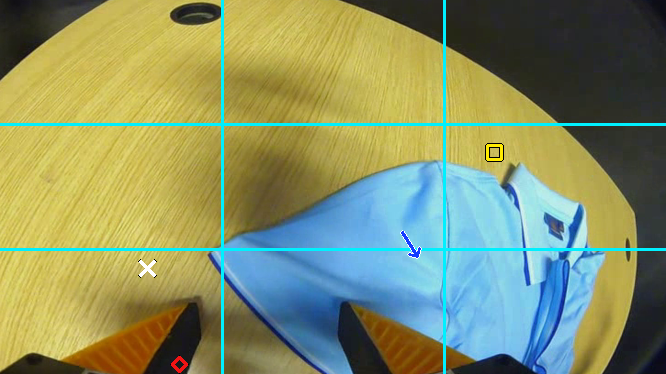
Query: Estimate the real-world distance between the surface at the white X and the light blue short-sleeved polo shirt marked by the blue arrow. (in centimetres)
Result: approx. 16.8 cm
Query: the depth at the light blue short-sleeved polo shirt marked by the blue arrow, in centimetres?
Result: approx. 18.6 cm
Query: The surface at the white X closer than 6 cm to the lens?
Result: no
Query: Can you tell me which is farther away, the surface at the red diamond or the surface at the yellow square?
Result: the surface at the yellow square
